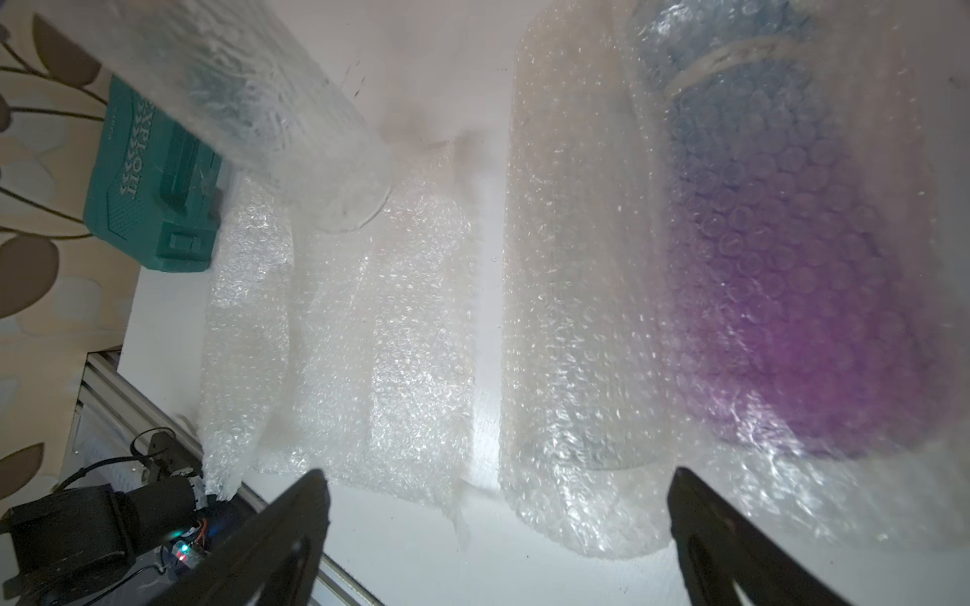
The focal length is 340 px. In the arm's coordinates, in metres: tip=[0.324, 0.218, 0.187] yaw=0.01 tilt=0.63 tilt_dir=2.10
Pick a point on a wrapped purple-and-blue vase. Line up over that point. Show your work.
Wrapped purple-and-blue vase: at (761, 261)
Spot straight below the gripper: (547, 414)
Error right in the image ≈ 0.095 m
Error up in the image ≈ 0.072 m
Image right, in the arm's axes = (cos(yaw), sin(yaw)) = (cos(0.01), sin(0.01)) = (1.000, 0.010)
Image up, in the arm's axes = (-sin(yaw), cos(yaw)) = (-0.010, 1.000)
Move = error right * image right + error up * image up = 0.095 * (1.000, 0.010) + 0.072 * (-0.010, 1.000) = (0.094, 0.073) m
Target = tip + move = (0.324, 0.218) + (0.094, 0.073) = (0.418, 0.291) m
Distance to move = sqrt(0.094^2 + 0.073^2) = 0.119 m
Lined up before the move (within 0.02 m)? 0.119 >= 0.02, so no
